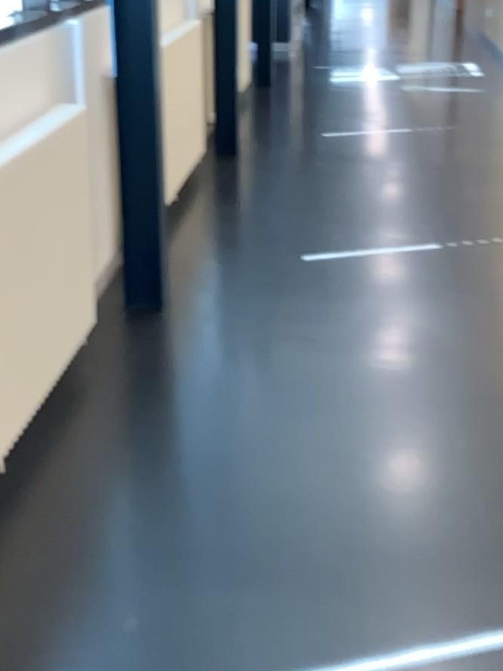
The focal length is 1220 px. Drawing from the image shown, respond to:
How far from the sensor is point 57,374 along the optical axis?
3.90 m

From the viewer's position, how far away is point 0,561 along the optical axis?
2842mm

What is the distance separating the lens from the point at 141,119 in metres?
4.42

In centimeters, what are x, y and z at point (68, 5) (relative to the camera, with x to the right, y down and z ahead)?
(-61, -111, 415)

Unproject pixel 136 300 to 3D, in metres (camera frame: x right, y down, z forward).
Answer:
(-0.44, -0.13, 4.64)

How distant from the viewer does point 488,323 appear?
4.46 m

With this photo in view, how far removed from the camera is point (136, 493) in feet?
10.5

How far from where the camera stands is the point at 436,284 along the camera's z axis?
4.92 metres

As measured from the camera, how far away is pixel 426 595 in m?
2.73

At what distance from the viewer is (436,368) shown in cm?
406

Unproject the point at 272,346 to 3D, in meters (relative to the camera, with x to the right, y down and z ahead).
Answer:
(0.08, 0.04, 4.28)

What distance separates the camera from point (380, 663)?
246 centimetres
